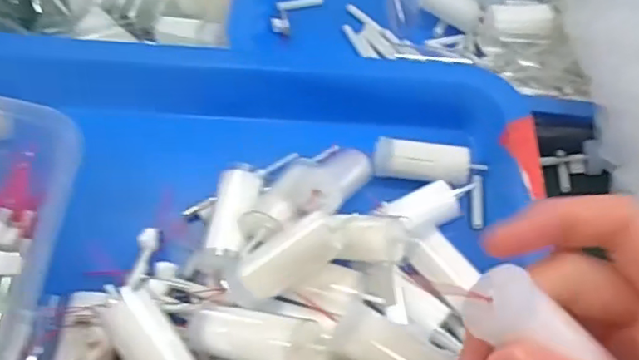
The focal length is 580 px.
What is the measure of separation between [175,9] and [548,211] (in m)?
0.31

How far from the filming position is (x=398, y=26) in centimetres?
38.7

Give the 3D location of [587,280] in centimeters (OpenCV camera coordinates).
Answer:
(7.8, 2.9, 16.0)

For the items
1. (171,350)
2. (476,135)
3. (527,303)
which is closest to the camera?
(527,303)

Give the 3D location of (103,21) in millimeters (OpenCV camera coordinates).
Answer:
(-134, -100, 396)

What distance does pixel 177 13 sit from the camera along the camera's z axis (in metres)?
0.40

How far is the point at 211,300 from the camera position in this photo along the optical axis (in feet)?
0.86

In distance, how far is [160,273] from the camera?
10.75 inches

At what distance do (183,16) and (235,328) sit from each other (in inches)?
9.28

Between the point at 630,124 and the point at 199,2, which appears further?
the point at 199,2

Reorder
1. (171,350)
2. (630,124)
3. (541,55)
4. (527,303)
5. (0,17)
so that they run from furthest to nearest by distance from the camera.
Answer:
1. (0,17)
2. (541,55)
3. (630,124)
4. (171,350)
5. (527,303)

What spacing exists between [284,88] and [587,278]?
21.2 cm

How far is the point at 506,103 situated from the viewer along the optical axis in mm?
300

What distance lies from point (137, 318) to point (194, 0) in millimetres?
238

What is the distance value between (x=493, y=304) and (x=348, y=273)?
0.359 ft

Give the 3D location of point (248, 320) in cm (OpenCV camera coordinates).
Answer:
(-2.7, 5.5, 23.2)

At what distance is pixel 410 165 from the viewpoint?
0.970 ft

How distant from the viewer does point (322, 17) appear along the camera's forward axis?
0.39 meters

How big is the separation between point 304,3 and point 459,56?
0.11 meters

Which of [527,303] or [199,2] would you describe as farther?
[199,2]

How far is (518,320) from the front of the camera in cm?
14.0

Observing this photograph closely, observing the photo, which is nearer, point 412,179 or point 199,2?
point 412,179

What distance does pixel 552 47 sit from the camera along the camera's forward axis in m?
0.37
